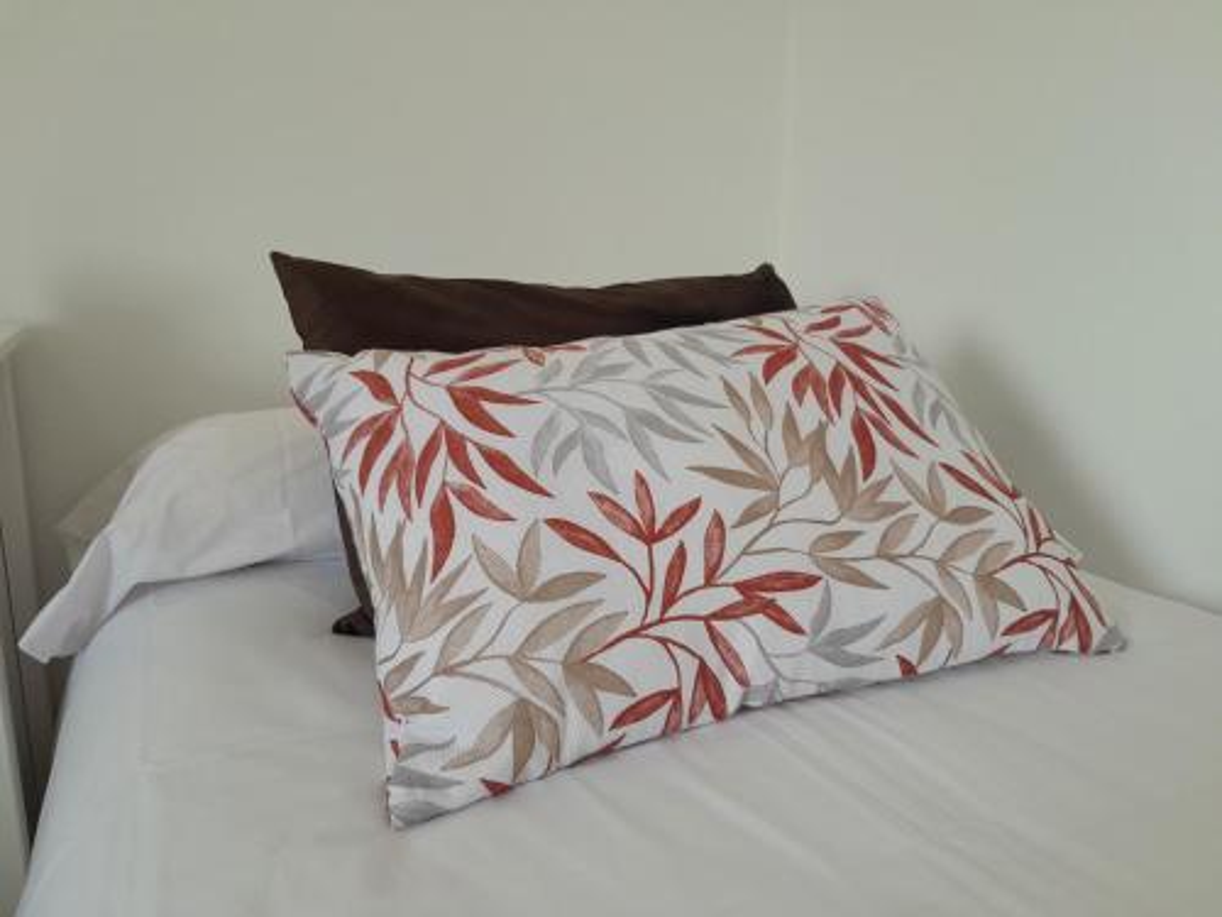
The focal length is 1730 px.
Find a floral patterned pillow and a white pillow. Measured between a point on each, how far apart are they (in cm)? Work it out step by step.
Floral patterned pillow: pixel (670, 536), depth: about 113.0 cm
White pillow: pixel (199, 519), depth: about 135.7 cm
Gap in the image plane: about 36.3 cm
Depth gap = 135.7 - 113.0 = 22.7 cm
Straight-line distance = sqrt(gap in the image plane^2 + depth gap^2) = sqrt(36.3^2 + 22.7^2) = 42.8 cm
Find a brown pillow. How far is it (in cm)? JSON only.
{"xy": [492, 321], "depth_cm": 135.0}
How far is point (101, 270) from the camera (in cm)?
158.8
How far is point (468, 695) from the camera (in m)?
1.063
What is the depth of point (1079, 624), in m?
1.229
